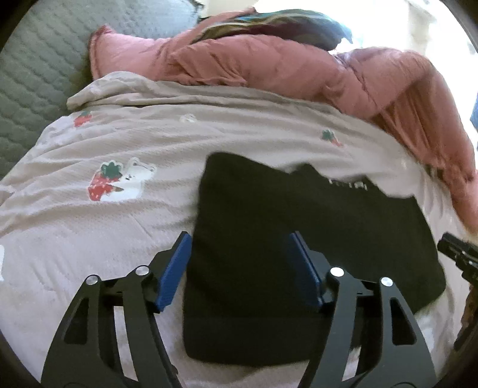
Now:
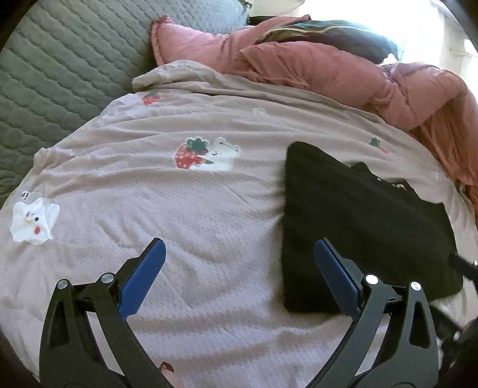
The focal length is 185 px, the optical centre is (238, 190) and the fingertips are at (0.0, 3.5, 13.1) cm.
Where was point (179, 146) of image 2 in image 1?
[95, 173]
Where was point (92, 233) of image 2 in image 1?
[26, 276]
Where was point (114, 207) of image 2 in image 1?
[40, 248]
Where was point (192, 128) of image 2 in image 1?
[113, 149]
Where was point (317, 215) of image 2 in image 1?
[233, 246]
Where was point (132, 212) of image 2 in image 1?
[52, 254]
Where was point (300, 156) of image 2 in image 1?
[219, 169]
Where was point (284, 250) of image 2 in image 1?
[186, 296]
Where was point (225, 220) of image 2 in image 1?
[126, 260]
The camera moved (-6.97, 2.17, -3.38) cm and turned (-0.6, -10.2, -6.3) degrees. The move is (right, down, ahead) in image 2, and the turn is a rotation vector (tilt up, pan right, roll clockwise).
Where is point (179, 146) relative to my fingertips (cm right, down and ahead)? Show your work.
Same point in image 1: (95, 173)
Lens distortion: too large to triangulate
Depth ≈ 26.7 cm
Right of the camera ≈ -9.0 cm
Down from the camera ≈ -6.8 cm
Offset = (right, down, depth) - fingertips = (-9.0, -6.8, 26.7) - (0.0, 3.5, 13.1) = (-9.0, -10.3, 13.6) cm
Between the fingers? no
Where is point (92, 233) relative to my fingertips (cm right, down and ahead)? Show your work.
Same point in image 1: (26, 276)
Lens distortion: too large to triangulate
Depth ≈ 15.5 cm
Right of the camera ≈ -16.6 cm
Down from the camera ≈ 4.9 cm
Offset = (right, down, depth) - fingertips = (-16.6, 4.9, 15.5) - (0.0, 3.5, 13.1) = (-16.6, 1.4, 2.4) cm
Between the fingers? no
